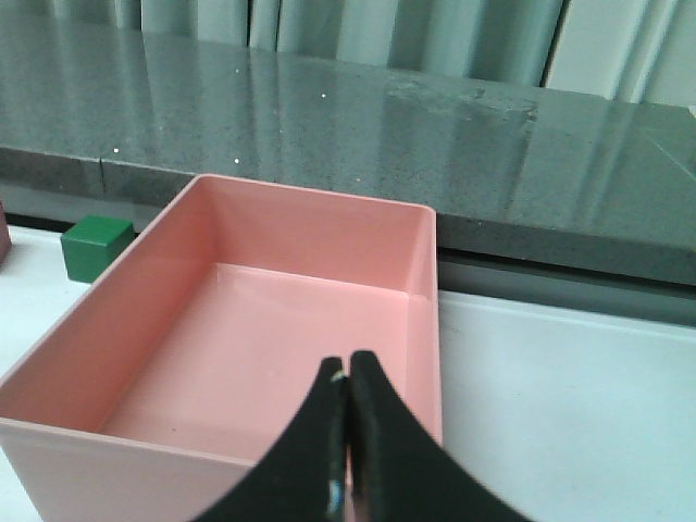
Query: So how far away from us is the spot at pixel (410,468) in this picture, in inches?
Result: ~2.8 inches.
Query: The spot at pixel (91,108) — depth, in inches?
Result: ~26.8 inches.
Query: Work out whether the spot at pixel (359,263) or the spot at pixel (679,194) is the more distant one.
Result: The spot at pixel (679,194).
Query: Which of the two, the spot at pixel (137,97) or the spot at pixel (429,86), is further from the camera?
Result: The spot at pixel (429,86).
